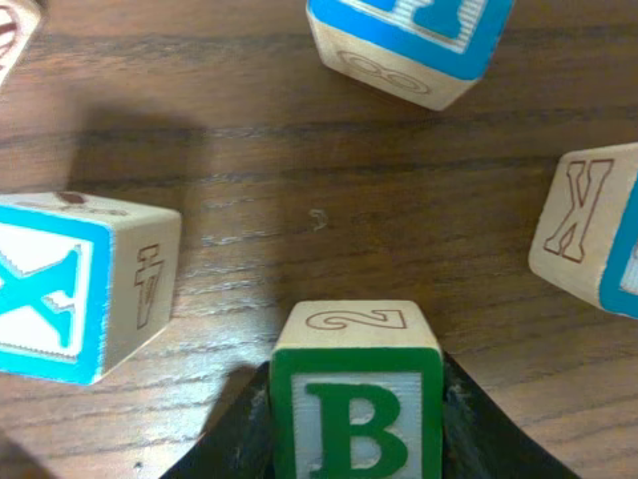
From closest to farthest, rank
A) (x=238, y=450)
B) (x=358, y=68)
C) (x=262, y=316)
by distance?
(x=238, y=450) → (x=358, y=68) → (x=262, y=316)

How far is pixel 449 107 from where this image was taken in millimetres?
98

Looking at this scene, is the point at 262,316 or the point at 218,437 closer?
the point at 218,437

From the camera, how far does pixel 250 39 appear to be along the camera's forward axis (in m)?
0.100

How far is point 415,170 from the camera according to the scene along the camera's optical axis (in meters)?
0.100

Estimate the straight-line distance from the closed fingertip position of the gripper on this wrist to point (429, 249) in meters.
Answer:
0.039

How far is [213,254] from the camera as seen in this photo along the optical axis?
0.349 feet

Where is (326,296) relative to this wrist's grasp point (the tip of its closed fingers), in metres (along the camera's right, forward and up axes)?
(-0.004, 0.011, 0.021)

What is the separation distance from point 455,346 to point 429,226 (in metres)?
0.030

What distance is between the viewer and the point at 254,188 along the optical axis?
0.104m

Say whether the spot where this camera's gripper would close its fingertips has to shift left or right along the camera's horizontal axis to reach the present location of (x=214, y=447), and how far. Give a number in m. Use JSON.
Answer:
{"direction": "left", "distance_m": 0.021}

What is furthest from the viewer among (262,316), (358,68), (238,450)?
(262,316)

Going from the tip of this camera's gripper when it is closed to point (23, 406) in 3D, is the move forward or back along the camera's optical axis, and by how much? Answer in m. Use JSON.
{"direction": "forward", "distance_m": 0.021}

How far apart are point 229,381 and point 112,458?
3.8cm

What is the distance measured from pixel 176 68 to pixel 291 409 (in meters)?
0.079

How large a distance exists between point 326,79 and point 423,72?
0.034 m

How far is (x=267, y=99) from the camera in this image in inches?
3.97

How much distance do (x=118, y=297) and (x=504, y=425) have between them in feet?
0.227

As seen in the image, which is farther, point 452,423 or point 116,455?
point 116,455

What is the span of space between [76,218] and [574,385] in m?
0.116

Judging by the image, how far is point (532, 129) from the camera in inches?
3.81

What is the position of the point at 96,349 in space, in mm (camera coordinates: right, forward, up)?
(-39, 79, -20)

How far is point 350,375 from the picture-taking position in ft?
0.250

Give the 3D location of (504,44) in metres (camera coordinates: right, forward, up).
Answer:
(0.042, 0.095, 0.044)

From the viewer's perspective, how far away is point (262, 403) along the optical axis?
7.7 centimetres

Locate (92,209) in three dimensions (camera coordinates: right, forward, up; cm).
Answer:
(-4.5, 8.8, 0.6)
